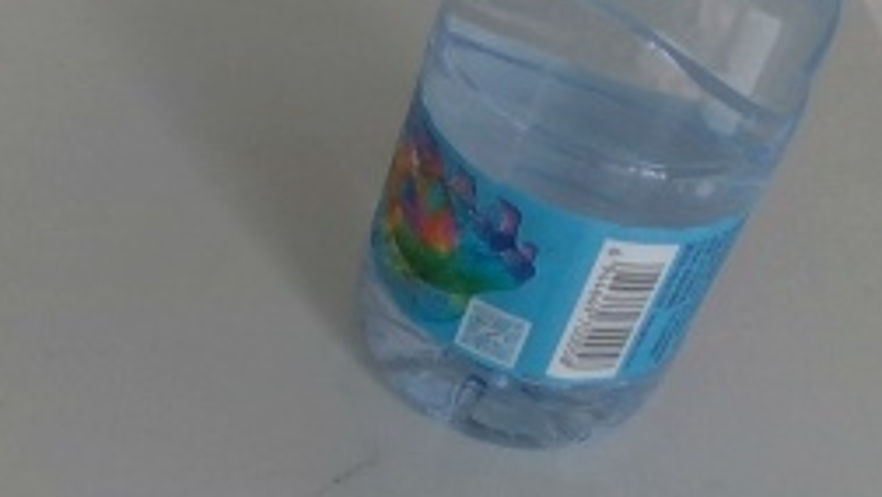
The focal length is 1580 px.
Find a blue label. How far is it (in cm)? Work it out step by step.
Position in the image: (551, 292)
Endpoints: (379, 205), (691, 320)
Span in pixels = sqrt((691 - 379)^2 + (320 - 205)^2) = 333 px
Physical span: about 6.0 cm
Distance = focal length * physical span / span in pixels = 1580 * 6.0 / 333 = 28.5 cm
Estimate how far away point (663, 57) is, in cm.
25.3
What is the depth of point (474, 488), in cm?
29.9
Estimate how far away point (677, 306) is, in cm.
28.1
